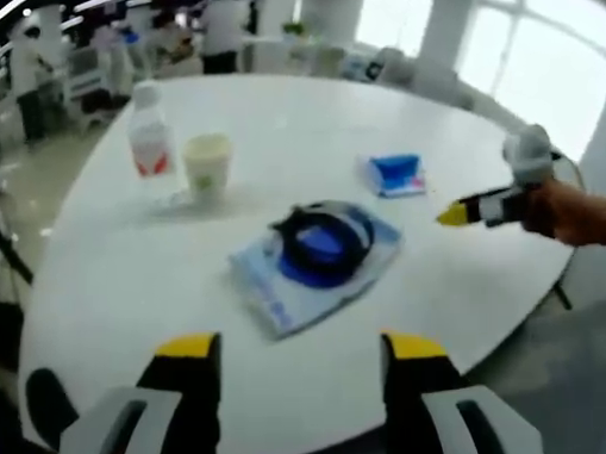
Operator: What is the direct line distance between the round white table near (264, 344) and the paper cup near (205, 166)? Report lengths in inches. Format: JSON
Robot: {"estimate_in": 8.3}
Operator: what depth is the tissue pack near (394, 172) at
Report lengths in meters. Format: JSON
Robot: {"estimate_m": 0.432}
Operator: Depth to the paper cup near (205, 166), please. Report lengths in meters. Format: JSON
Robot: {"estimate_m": 0.281}
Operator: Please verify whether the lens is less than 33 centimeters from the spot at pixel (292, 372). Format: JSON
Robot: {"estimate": true}
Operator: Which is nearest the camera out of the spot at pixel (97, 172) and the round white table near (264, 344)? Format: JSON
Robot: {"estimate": "round white table near (264, 344)"}
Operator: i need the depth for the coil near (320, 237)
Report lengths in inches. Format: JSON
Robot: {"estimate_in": 12.2}
